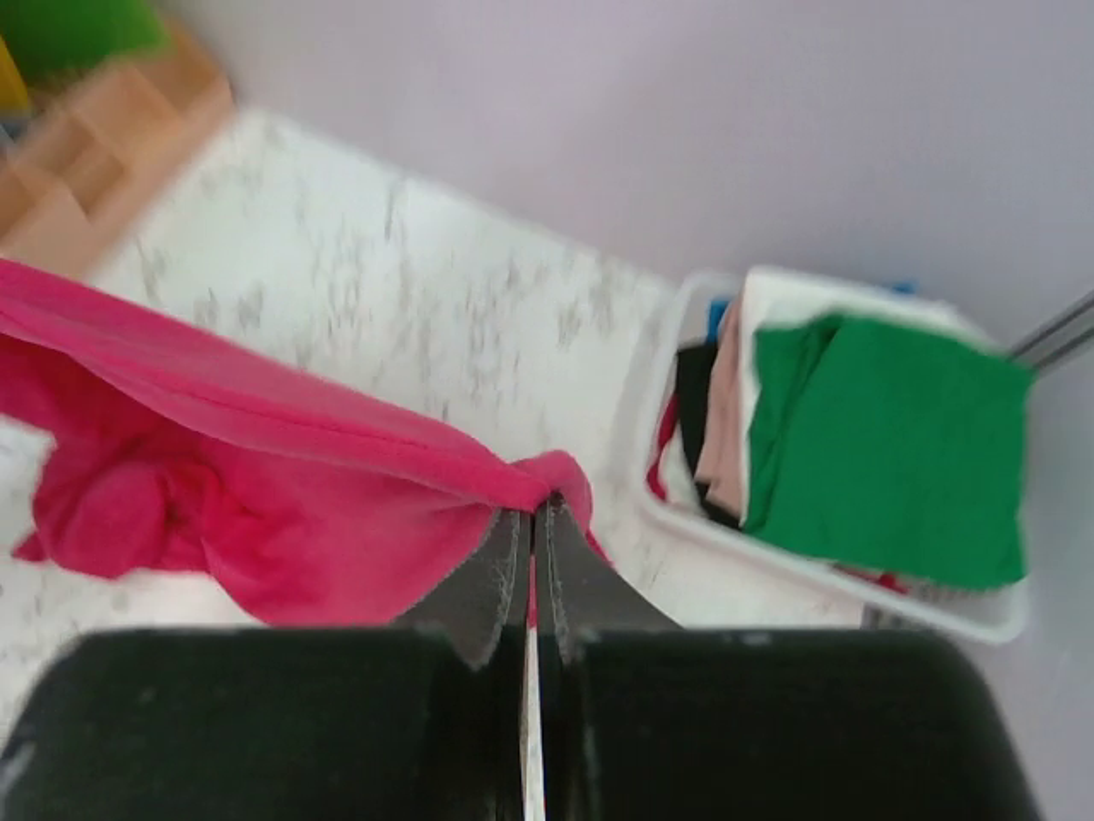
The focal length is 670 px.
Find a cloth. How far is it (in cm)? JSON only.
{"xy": [886, 437], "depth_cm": 54.9}
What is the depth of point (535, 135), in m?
0.68
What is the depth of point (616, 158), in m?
0.66
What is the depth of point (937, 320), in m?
0.57
